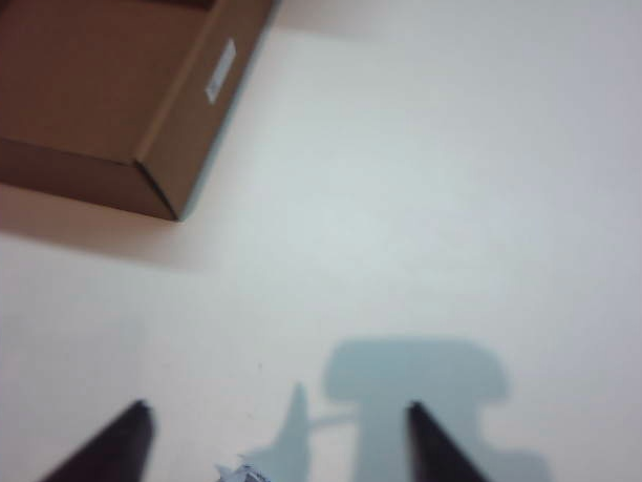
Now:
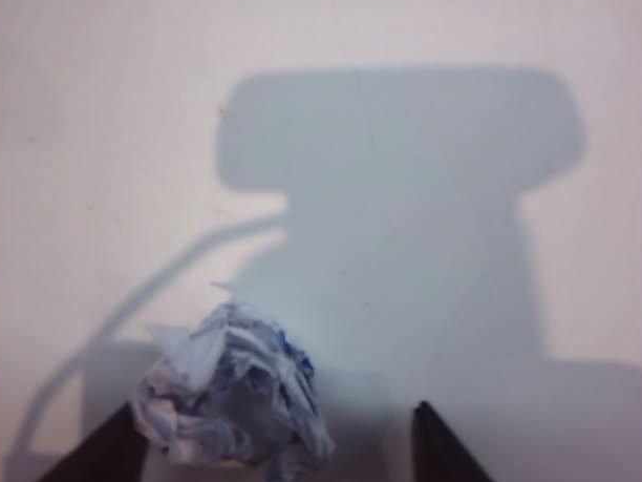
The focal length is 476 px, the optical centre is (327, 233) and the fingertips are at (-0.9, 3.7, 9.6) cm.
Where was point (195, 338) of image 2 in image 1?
[232, 475]
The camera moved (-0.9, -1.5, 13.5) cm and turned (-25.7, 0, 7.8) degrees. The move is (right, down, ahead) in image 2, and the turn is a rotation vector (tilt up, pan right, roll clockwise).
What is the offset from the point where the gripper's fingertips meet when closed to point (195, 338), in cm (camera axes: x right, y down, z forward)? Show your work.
Match in image 1: (232, 475)
Lens distortion: too large to triangulate
Estimated depth: about 8.9 cm
Right of the camera = (x - centre x) * depth / focal length = (195 - 327) * 8.9 / 476 = -2.5 cm
Down from the camera = (y - centre y) * depth / focal length = (338 - 233) * 8.9 / 476 = 2.0 cm
Offset = (right, down, depth) - fingertips = (-2.5, 2.0, 8.9) - (-0.9, 3.7, 9.6) = (-1.6, -1.7, -0.7) cm
Is that point where the fingertips would close? no
